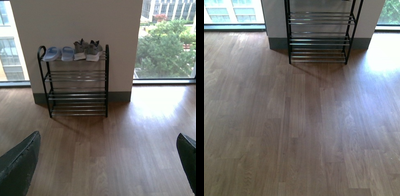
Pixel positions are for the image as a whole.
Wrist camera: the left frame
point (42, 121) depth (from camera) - 1.257m
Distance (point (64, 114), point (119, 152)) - 0.549m
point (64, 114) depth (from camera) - 1.319m
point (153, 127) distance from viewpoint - 1.206m
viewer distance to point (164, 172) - 0.908m
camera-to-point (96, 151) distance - 1.013m
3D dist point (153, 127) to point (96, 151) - 0.476m
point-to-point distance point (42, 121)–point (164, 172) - 0.899m
